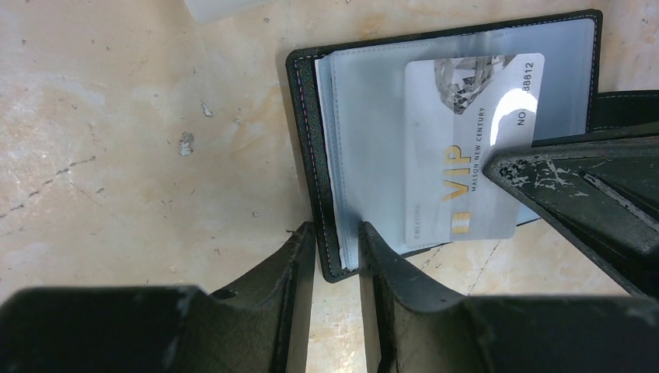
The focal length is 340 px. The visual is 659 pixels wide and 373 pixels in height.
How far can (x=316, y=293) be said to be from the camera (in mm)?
165

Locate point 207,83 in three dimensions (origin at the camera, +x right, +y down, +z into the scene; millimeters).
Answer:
(-47, -38, 124)

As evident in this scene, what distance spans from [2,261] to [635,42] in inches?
12.15

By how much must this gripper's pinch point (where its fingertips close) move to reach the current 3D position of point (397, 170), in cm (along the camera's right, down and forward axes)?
(2.8, -2.7, 0.3)

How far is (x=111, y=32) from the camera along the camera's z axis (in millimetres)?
111

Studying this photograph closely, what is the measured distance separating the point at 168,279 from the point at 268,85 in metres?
0.090

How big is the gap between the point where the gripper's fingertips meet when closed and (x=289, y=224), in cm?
2.1

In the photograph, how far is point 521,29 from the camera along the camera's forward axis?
15.0 cm

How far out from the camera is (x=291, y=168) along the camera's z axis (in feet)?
0.469

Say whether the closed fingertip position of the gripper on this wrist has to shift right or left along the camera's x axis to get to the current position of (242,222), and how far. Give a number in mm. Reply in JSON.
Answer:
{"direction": "left", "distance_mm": 40}

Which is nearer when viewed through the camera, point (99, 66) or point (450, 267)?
point (99, 66)

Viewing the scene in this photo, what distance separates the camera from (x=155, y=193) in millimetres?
129

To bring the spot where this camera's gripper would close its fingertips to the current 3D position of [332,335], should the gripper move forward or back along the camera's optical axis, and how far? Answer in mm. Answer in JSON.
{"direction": "forward", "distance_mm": 26}

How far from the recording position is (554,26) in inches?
6.07

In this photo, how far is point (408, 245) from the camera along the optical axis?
0.549 ft

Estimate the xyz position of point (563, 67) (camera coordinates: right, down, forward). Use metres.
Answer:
(0.111, -0.058, 0.161)

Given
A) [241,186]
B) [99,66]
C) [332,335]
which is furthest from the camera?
[332,335]

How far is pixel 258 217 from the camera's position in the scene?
0.475ft

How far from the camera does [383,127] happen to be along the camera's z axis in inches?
5.67

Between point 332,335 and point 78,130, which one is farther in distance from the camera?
point 332,335

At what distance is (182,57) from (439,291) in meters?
0.114

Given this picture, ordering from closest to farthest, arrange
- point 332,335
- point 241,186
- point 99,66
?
point 99,66, point 241,186, point 332,335

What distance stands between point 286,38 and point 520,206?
138 mm

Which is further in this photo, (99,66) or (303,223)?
(303,223)

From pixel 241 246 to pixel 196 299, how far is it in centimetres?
11.5

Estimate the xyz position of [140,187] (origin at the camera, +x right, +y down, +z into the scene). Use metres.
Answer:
(-0.074, 0.000, 0.127)

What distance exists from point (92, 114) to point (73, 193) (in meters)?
0.030
